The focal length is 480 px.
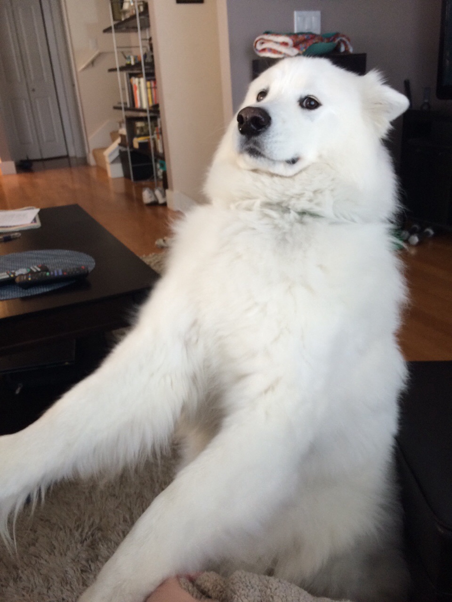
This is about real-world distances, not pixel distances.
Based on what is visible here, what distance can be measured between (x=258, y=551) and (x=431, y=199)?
272 centimetres

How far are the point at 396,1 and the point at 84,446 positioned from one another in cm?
363

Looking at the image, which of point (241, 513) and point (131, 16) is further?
point (131, 16)

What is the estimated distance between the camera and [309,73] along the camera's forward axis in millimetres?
1095

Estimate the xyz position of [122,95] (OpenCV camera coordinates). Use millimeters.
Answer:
(-1253, -2481, 5816)

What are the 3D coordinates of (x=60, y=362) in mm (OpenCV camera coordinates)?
(-600, 224, 1741)

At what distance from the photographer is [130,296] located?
139 cm

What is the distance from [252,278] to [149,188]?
4.30m

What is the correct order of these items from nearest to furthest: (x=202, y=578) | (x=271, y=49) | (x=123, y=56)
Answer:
(x=202, y=578)
(x=271, y=49)
(x=123, y=56)

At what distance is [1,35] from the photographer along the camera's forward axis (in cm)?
729

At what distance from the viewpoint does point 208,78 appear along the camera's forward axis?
13.2ft

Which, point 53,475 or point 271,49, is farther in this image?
point 271,49

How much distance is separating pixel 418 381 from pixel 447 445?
246 mm

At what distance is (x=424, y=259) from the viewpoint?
2963 mm

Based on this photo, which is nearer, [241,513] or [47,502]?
[241,513]

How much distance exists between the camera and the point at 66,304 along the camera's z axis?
1294 millimetres

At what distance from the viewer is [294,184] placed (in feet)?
3.34

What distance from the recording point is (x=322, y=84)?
1077mm

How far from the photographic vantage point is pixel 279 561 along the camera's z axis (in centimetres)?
96

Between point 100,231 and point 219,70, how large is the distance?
2.68 metres

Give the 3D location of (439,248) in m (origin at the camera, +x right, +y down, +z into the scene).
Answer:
(1.39, -0.34, 3.13)

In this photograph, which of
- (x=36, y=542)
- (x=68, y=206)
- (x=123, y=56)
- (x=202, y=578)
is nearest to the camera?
(x=202, y=578)

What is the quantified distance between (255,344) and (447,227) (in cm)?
259
